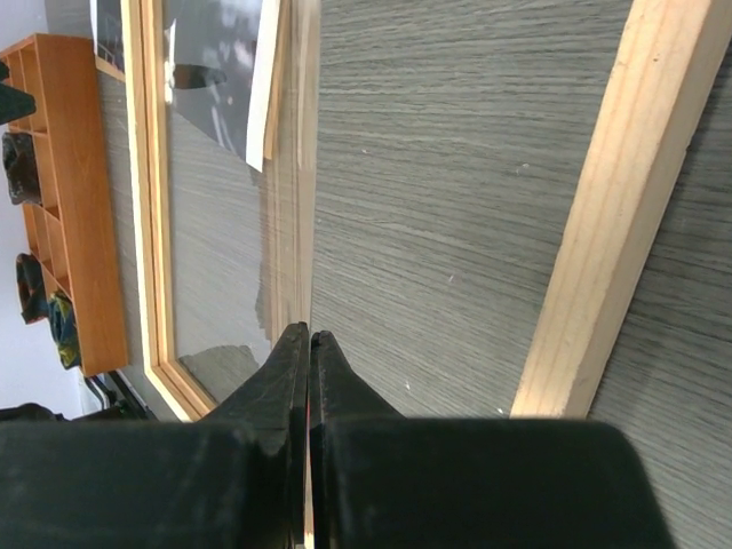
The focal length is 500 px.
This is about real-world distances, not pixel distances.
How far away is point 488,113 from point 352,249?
0.086 metres

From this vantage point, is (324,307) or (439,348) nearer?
(439,348)

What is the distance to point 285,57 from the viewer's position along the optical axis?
0.234 meters

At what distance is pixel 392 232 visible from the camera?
0.206m

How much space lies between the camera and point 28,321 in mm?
626

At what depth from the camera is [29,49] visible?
456 mm

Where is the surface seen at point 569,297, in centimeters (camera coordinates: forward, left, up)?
(14.2, -5.6, -0.7)

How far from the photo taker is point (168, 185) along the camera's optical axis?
36.7 centimetres

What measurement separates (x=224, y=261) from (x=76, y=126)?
10.31 inches

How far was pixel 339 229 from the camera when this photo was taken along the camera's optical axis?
0.231 m

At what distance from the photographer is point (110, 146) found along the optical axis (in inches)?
18.12

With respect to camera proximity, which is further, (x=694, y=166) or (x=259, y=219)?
(x=259, y=219)

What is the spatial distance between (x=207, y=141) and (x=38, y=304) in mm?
475

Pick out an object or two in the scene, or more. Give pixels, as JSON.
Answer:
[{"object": "clear sheet", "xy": [231, 263]}]

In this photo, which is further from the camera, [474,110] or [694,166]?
[474,110]

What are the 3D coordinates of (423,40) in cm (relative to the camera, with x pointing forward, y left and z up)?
(17.8, -2.0, 8.3)

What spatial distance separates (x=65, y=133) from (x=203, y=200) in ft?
0.738

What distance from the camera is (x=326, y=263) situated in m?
0.242
